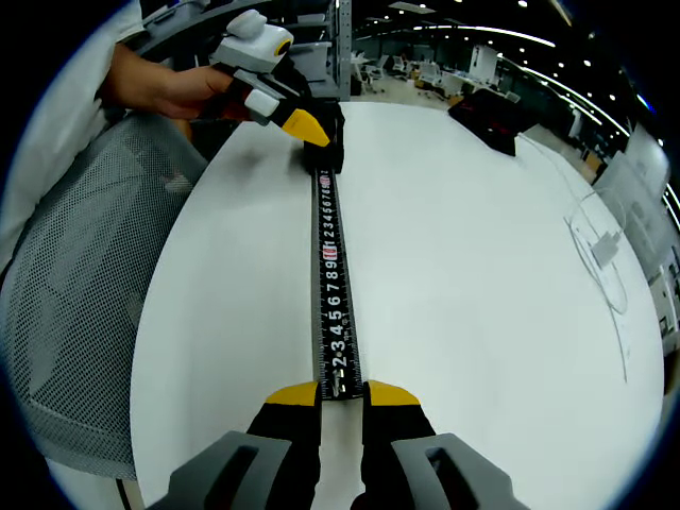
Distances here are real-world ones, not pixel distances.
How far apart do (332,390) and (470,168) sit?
1.112 feet

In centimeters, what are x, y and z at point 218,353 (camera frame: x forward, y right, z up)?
(13.5, -8.9, -5.9)

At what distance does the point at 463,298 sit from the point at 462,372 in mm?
60

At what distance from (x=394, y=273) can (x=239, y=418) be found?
0.509 ft

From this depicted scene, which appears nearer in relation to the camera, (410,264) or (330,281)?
(330,281)

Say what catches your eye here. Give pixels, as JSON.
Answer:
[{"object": "grey mesh chair", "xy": [65, 309]}]

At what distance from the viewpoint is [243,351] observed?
0.452 feet

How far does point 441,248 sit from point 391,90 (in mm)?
4176

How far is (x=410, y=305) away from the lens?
15.8 centimetres

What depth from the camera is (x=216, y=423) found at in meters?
0.107

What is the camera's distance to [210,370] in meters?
0.128

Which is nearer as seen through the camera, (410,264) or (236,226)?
(410,264)

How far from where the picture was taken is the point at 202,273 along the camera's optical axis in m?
0.172

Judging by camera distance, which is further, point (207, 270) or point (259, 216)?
point (259, 216)

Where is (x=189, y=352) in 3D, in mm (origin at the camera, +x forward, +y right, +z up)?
(133, -116, -61)

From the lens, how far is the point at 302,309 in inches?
6.14

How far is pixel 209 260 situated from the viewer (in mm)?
179

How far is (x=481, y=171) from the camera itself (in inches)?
10.78
